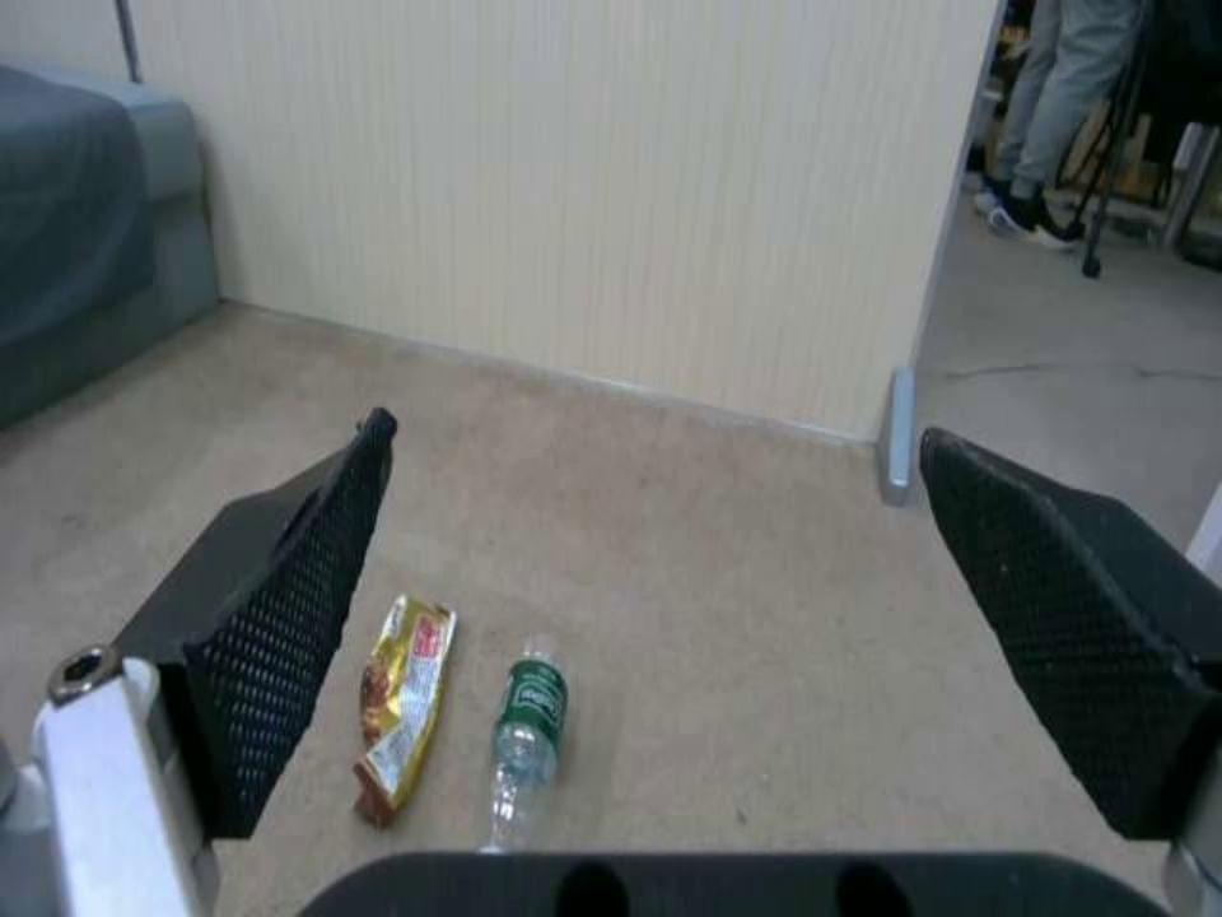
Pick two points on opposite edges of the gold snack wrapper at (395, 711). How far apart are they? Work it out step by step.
Real size ≈ 7.0 cm
Opposite edges: (360, 704), (436, 720)
Apparent size = √((436 - 360)² + (720 - 704)²) = 78 px
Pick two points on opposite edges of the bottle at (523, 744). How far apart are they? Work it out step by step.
Real size ≈ 5.4 cm
Opposite edges: (493, 739), (557, 751)
Apparent size = √((557 - 493)² + (751 - 739)²) = 65 px
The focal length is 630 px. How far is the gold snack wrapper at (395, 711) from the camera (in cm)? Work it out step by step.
Depth = focal length · real size / apparent size = 630 · 7.0 / 78 = 56.5 cm
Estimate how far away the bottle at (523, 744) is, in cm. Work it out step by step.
Depth = focal length · real size / apparent size = 630 · 5.4 / 65 = 52.3 cm
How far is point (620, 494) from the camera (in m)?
0.890
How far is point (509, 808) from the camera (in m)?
0.500
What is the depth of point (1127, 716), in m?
0.076
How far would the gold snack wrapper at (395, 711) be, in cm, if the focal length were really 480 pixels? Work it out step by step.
Depth = focal length · real size / apparent size = 480 · 7.0 / 78 = 43.1 cm
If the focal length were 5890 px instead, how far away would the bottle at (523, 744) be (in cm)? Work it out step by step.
Depth = focal length · real size / apparent size = 5890 · 5.4 / 65 = 489.3 cm
